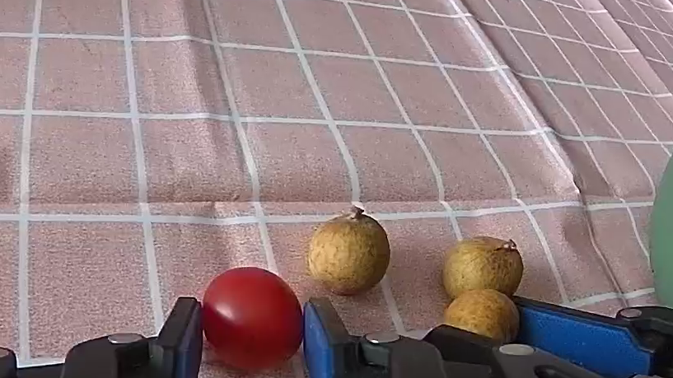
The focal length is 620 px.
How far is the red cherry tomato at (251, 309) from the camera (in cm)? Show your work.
Physical size ≈ 2.6 cm
Edge pixels: (248, 267), (256, 370)
Size in the image = √((256 - 248)² + (370 - 267)²) = 103 px
Distance = focal length × physical size / size in the image = 620 × 2.6 / 103 = 15.7 cm
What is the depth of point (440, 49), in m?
0.312
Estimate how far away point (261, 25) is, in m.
0.282
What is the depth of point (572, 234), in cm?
24.1
